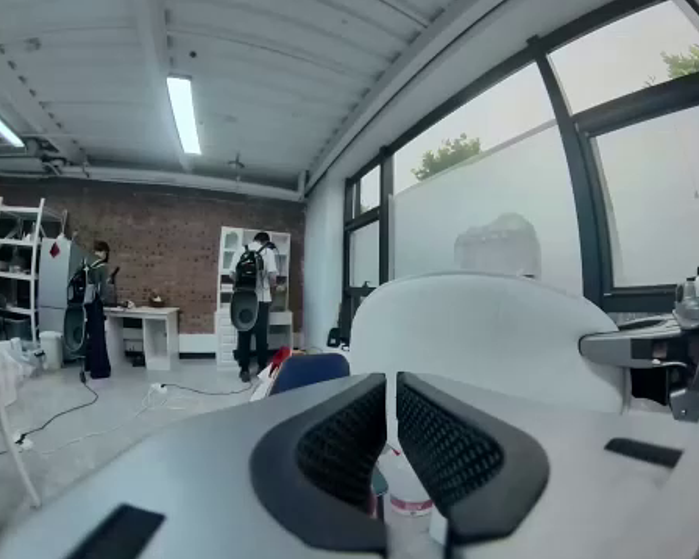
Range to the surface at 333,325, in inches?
Roughly 125.8 in

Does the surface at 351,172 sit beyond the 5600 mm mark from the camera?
Nope

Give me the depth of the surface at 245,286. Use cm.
Roughly 280.9 cm

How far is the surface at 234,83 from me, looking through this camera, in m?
Roughly 1.800 m

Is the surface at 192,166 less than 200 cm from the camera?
Nope

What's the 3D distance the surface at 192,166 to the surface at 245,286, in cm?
Roughly 235.0 cm

